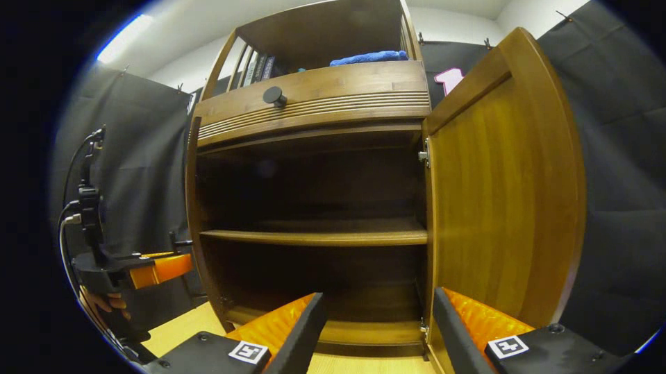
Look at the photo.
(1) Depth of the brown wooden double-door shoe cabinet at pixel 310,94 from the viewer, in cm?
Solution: 41cm
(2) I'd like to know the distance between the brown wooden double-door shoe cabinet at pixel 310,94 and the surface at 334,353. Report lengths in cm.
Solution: 68cm
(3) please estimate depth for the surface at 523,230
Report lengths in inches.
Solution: 4in
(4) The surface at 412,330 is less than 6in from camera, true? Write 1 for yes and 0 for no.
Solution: 0
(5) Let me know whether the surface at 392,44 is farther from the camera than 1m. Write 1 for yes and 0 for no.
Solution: 0
